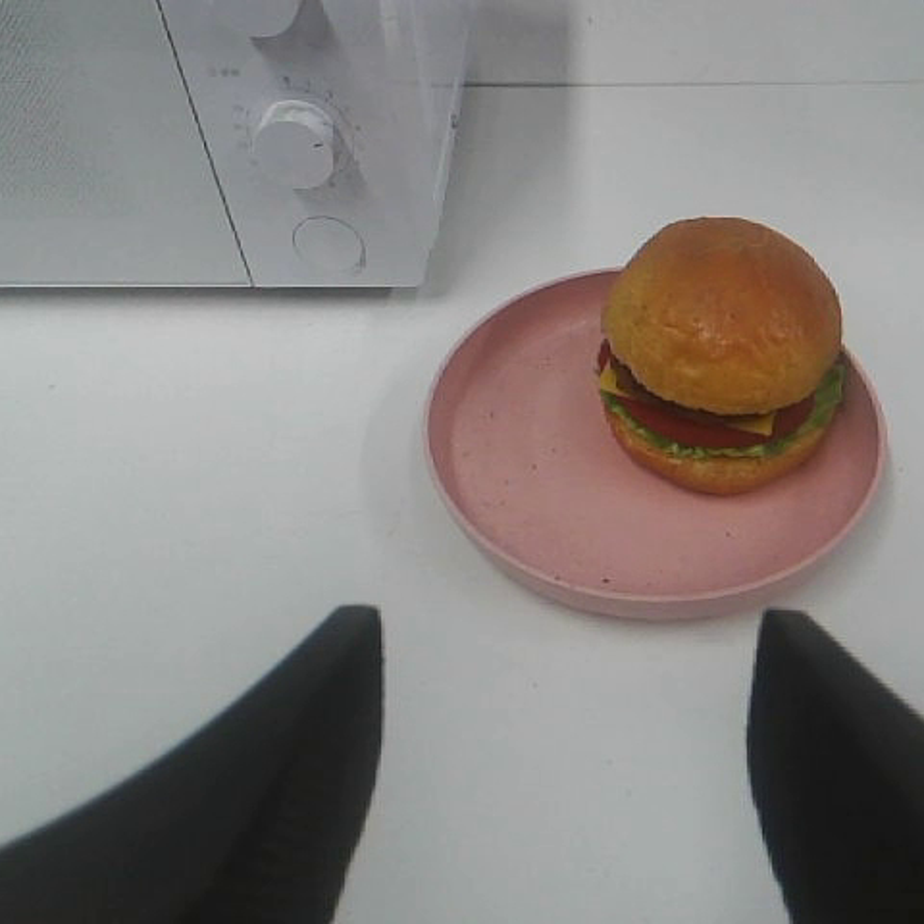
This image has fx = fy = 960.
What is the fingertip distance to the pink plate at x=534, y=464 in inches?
13.6
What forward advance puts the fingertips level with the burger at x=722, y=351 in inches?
10.8
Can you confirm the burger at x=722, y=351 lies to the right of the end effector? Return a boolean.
true
